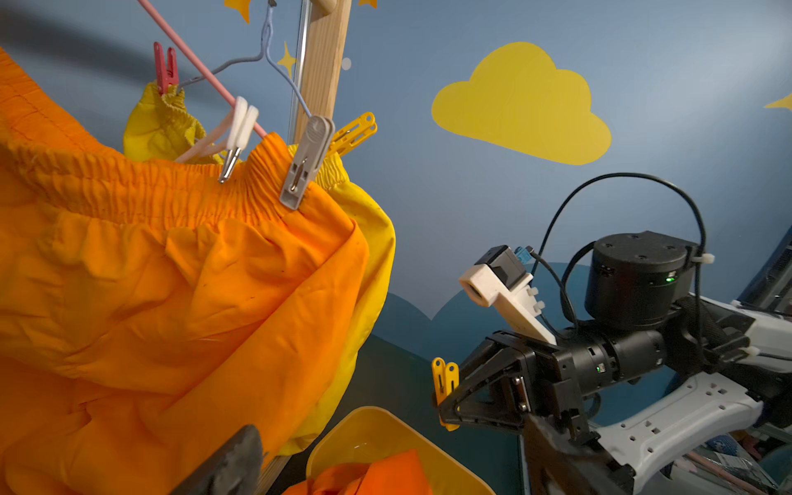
- how far till the fingertips are even with the red clothespin at 166,73
- ~30.9 cm
- can u tell if the yellow tray at 369,435 is left or right of gripper
- Left
- Is the red clothespin at 166,73 left or right of the robot hand?
- Left
- Measured only along the gripper's pointing direction, how far away from the fingertips is the yellow tray at 369,435?
- ~22.2 cm
